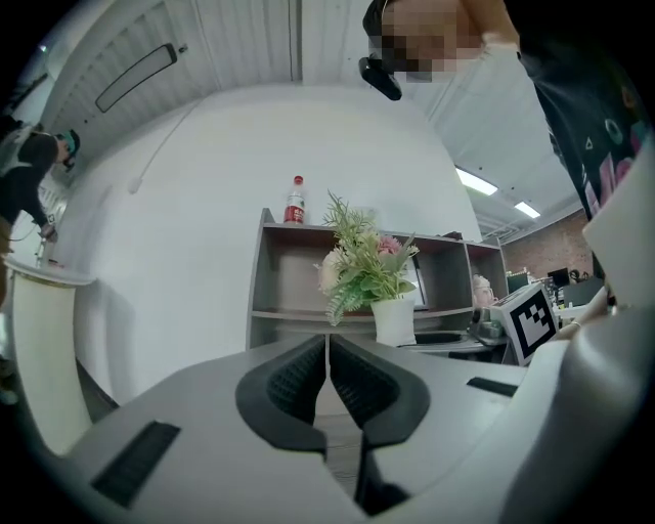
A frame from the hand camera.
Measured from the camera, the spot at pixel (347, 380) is 7.8 cm away.
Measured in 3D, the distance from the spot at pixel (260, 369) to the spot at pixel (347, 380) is 5.3 cm.
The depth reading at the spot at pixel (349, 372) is 7.7 cm.
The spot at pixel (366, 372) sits 6.4 cm from the camera.
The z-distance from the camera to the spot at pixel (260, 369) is 5.6 cm.
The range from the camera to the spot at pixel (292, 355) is 7.2 cm.
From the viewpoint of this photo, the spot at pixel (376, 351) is 7.3 cm away.
